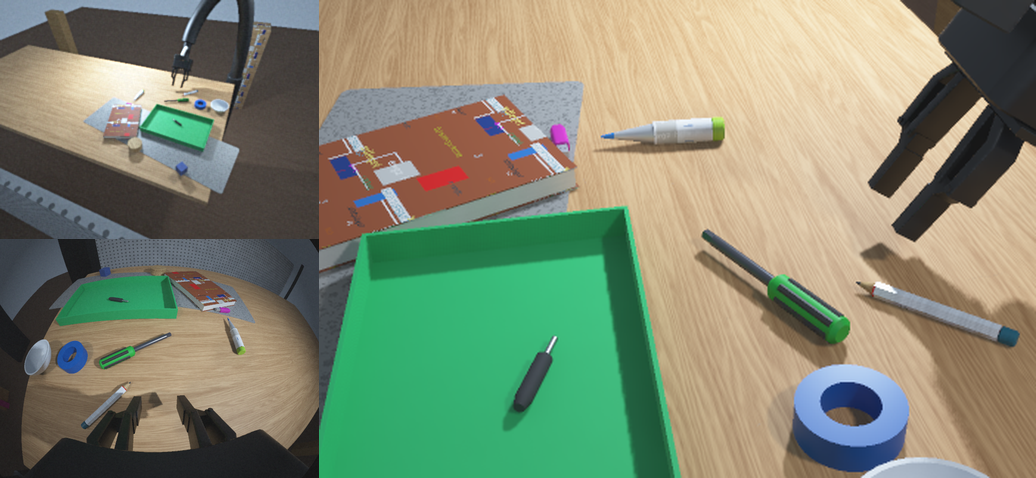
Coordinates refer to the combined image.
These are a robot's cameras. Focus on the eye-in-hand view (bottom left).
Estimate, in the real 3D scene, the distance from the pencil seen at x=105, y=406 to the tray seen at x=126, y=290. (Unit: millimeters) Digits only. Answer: 299
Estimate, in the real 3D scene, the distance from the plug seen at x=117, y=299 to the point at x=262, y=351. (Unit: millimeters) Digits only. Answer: 375
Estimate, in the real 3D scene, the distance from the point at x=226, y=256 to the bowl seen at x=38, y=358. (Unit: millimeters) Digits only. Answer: 1046
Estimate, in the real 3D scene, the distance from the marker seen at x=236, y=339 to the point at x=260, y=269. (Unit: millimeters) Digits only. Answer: 979
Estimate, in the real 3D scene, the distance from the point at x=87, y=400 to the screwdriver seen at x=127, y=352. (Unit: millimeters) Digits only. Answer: 99
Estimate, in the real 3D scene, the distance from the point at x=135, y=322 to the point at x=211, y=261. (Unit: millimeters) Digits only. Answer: 757
